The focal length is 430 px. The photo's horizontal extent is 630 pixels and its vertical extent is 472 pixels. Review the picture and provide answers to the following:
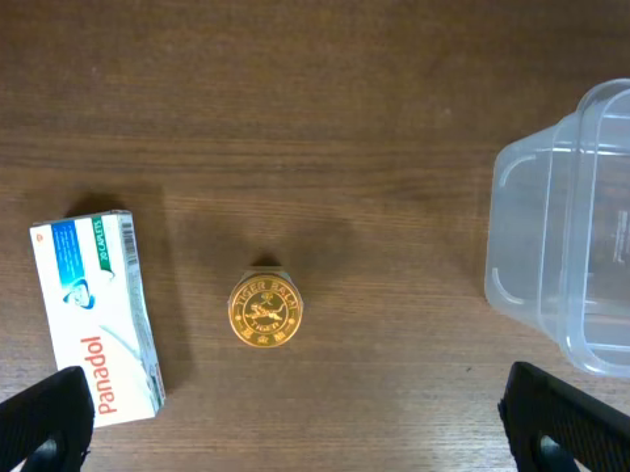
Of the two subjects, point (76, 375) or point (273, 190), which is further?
point (273, 190)

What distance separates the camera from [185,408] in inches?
10.69

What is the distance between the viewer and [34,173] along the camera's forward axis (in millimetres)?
259

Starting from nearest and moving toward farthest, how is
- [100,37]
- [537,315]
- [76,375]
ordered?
[76,375]
[537,315]
[100,37]

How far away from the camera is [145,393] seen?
0.242m

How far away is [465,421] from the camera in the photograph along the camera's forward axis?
0.291 m

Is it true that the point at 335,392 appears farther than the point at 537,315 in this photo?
Yes

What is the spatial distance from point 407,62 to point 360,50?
0.032 metres

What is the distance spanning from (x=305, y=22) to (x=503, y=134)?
5.92 inches

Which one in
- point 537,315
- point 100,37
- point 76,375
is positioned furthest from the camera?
point 100,37

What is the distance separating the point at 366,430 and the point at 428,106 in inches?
8.62

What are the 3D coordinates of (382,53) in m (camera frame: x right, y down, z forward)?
(0.044, -0.120, 0.279)

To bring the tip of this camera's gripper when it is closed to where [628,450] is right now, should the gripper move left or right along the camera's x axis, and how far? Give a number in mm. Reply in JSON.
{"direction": "right", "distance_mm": 49}

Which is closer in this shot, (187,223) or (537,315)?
(537,315)

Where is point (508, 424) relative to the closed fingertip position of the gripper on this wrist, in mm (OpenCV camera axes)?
(47, 8, 1)

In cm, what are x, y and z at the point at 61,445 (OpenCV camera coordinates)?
(-5.0, 4.1, 8.2)

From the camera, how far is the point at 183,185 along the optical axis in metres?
0.268

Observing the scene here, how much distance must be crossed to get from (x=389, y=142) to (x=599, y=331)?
19.6cm

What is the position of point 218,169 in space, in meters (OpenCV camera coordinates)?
(-0.062, -0.042, 0.270)

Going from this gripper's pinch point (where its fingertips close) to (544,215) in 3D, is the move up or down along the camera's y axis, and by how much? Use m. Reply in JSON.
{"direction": "up", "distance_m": 0.045}

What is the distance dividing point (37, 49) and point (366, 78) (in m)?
0.208

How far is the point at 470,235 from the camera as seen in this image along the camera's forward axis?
28.8 centimetres

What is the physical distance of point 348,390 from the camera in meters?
0.282

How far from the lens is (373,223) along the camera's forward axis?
0.281 metres

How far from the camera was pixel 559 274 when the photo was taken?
0.648 ft

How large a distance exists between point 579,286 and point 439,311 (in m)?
0.105

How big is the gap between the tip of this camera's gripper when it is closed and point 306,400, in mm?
199
